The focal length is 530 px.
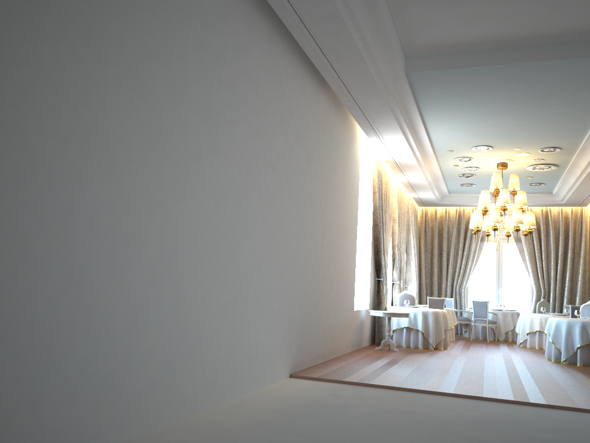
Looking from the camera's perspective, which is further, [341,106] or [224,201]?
[341,106]

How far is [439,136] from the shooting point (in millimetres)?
10733

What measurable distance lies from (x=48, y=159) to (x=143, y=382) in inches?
71.6

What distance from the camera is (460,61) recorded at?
754cm

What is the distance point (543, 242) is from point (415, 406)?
12533mm

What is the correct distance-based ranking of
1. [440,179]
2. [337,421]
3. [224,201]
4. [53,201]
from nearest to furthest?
[53,201] → [337,421] → [224,201] → [440,179]

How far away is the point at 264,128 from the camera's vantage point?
6.06 m

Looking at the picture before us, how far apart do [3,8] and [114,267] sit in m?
1.69

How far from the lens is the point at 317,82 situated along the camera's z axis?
7.92m

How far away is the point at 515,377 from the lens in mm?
7873

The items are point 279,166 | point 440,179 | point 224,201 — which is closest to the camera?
point 224,201

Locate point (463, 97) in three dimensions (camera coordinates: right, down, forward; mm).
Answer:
(2715, -1997, 8614)

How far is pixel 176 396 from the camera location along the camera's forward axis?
14.4 ft

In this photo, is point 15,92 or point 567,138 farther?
point 567,138

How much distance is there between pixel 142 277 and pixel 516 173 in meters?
11.8

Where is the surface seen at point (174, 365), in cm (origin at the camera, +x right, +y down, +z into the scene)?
(-99, 118, 436)

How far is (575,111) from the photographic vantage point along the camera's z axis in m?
8.95

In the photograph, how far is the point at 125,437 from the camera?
3.77m

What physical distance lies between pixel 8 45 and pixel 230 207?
108 inches

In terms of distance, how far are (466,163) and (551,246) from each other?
5521mm

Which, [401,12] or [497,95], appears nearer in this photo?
[401,12]

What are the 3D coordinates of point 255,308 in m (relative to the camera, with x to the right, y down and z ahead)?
(-0.44, 0.96, 5.87)

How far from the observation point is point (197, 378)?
4.71m
